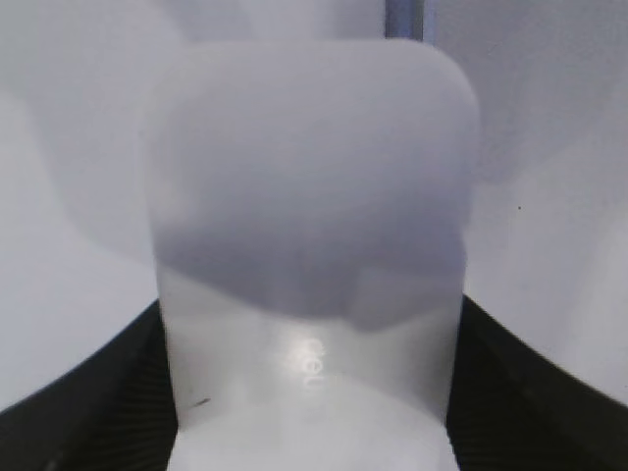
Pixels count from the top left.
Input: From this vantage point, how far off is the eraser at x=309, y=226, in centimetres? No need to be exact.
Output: 10 centimetres
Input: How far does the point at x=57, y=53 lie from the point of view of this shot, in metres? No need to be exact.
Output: 0.17 metres
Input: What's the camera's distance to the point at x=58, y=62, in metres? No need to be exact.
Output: 0.17 metres
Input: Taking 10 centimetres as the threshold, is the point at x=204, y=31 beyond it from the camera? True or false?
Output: True
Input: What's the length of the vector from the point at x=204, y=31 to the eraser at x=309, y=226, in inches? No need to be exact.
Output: 4 inches
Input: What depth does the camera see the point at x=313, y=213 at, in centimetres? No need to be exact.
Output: 10 centimetres
